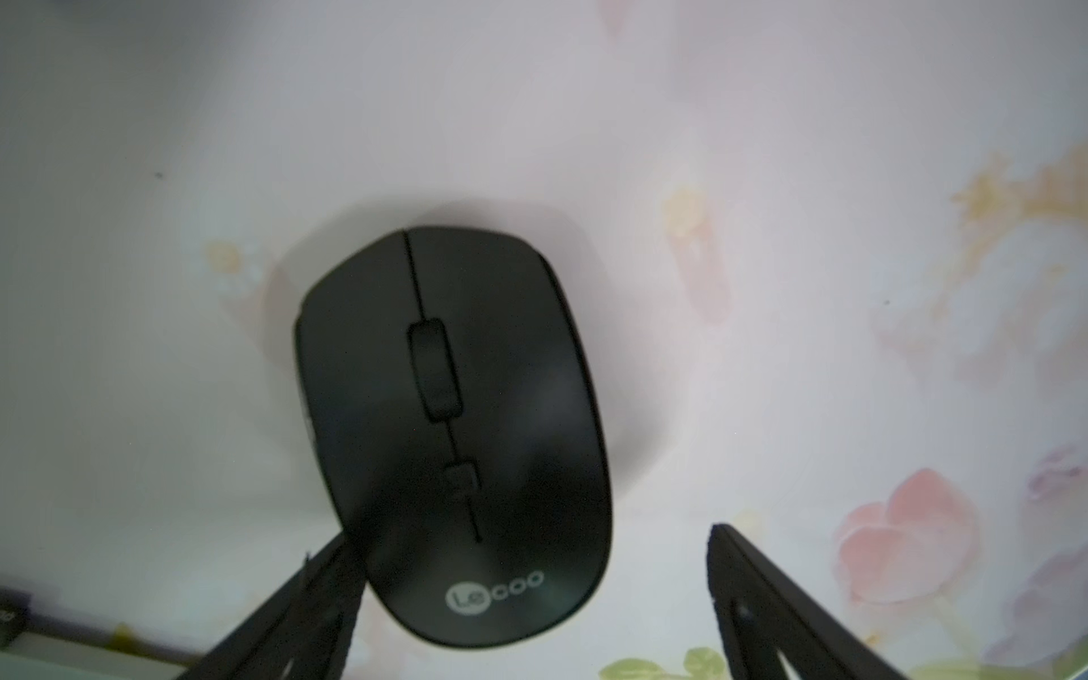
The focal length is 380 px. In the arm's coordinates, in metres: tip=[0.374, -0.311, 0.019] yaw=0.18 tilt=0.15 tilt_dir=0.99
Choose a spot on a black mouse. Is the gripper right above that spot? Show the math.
Black mouse: at (477, 421)
Going straight down, the gripper lands at: (537, 546)
Gap right in the picture ≈ -0.012 m
Gap up in the picture ≈ 0.041 m
Picture right, in the arm's axes = (cos(yaw), sin(yaw)) = (cos(0.18), sin(0.18)) = (0.984, 0.179)
Picture up, in the arm's axes = (-sin(yaw), cos(yaw)) = (-0.179, 0.984)
Move = gap right × picture right + gap up × picture up = -0.012 × (0.984, 0.179) + 0.041 × (-0.179, 0.984) = (-0.019, 0.038) m
Goal = tip + move = (0.374, -0.311) + (-0.019, 0.038) = (0.355, -0.273) m
Length of the move = √((-0.019)² + 0.038²) = 0.042 m
Lined up (within 0.02 m)? 0.042 ≥ 0.02, so no
